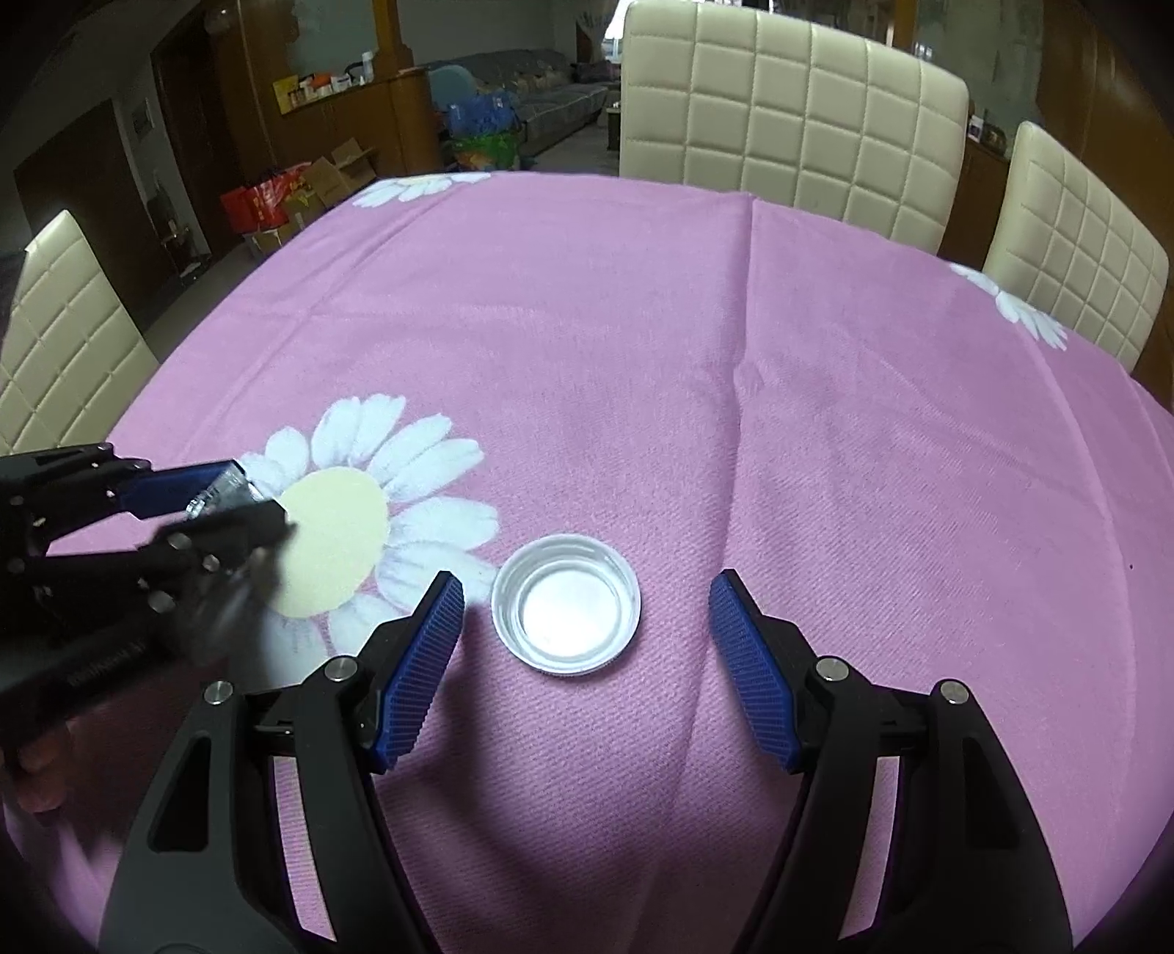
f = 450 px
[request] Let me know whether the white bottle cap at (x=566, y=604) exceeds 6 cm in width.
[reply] No
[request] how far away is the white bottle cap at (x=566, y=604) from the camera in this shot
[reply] I'd say 123 mm.
